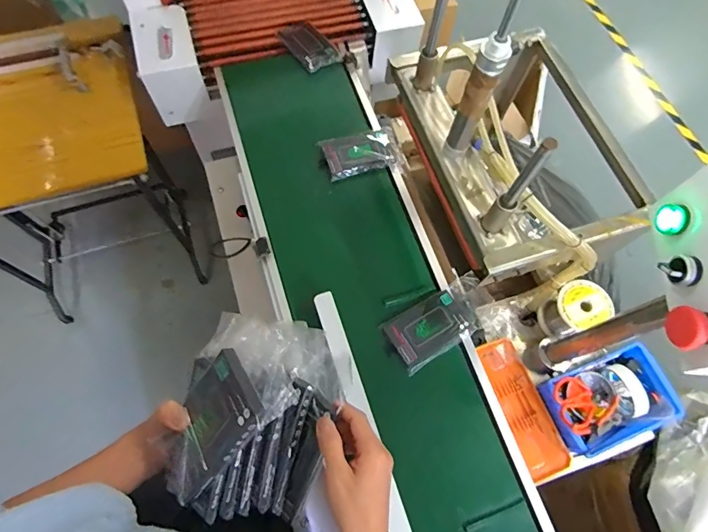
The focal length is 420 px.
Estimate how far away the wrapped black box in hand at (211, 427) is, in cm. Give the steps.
Edge pixels: (255, 388), (167, 488)
Real size ~ 12.8 cm
Size in pixels = sqrt((255 - 167)**2 + (488 - 388)**2) = 133 px
Depth = focal length * real size / size in pixels = 420 * 12.8 / 133 = 40.4 cm
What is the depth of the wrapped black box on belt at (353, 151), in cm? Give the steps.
Edge pixels: (325, 162), (394, 142)
Real size ~ 14.6 cm
Size in pixels = sqrt((394 - 325)**2 + (162 - 142)**2) = 72 px
Depth = focal length * real size / size in pixels = 420 * 14.6 / 72 = 85.2 cm
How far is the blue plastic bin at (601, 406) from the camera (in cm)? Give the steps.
Edge pixels: (556, 427), (668, 378)
Real size ~ 21.5 cm
Size in pixels = sqrt((668 - 556)**2 + (427 - 378)**2) = 122 px
Depth = focal length * real size / size in pixels = 420 * 21.5 / 122 = 74.0 cm
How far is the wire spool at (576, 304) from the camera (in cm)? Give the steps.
Edge pixels: (537, 322), (608, 293)
Real size ~ 14.5 cm
Size in pixels = sqrt((608 - 537)**2 + (322 - 293)**2) = 77 px
Depth = focal length * real size / size in pixels = 420 * 14.5 / 77 = 79.1 cm
